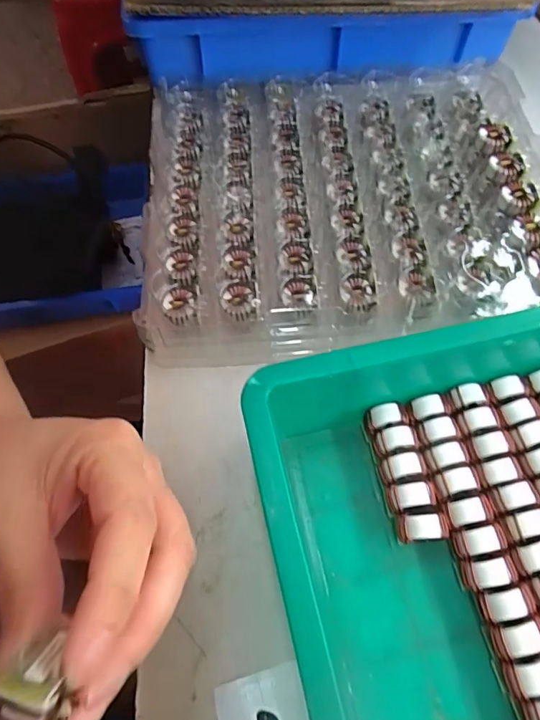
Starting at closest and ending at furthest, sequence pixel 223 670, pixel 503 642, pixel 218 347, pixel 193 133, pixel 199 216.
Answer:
pixel 503 642 < pixel 223 670 < pixel 218 347 < pixel 199 216 < pixel 193 133

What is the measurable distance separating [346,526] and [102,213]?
51.8 centimetres

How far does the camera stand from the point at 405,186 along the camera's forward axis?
357 mm

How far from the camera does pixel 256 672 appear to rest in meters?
0.256

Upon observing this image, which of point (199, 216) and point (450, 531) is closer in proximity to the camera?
point (450, 531)

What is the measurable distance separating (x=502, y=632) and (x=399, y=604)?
52 mm

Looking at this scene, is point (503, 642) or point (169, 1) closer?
point (503, 642)

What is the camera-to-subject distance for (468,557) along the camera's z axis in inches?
9.75

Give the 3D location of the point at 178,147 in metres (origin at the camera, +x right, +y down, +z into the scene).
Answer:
(-0.075, -0.177, 0.385)

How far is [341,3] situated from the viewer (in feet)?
1.242

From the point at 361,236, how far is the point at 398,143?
0.108 m

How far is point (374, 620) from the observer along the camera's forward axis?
0.848ft

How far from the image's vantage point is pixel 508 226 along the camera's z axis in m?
0.321

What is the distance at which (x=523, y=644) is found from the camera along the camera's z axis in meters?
0.226

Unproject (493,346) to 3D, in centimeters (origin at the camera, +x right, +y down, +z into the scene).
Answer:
(12.1, -0.8, 25.0)

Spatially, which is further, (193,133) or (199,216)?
(193,133)

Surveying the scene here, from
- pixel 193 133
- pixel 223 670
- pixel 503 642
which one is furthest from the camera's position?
pixel 193 133

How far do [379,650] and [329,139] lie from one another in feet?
1.187

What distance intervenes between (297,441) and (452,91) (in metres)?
0.340

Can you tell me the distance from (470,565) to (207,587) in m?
0.143

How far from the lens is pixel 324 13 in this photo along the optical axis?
38.5 cm

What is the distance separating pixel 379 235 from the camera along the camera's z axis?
1.106ft

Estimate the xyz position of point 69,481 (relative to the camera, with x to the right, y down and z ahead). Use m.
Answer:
(-0.068, 0.041, 0.168)
